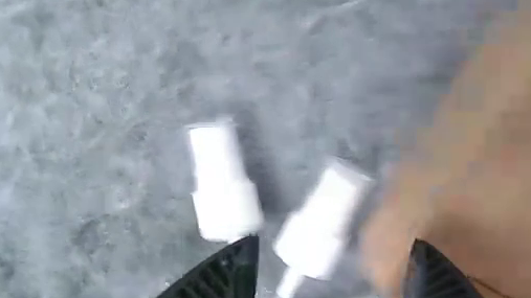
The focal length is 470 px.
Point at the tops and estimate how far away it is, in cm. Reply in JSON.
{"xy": [318, 225], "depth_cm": 18.6}
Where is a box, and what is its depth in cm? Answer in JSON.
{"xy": [530, 157], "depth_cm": 18.6}
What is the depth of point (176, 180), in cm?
19.0
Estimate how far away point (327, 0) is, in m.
0.171
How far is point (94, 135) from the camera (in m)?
0.186
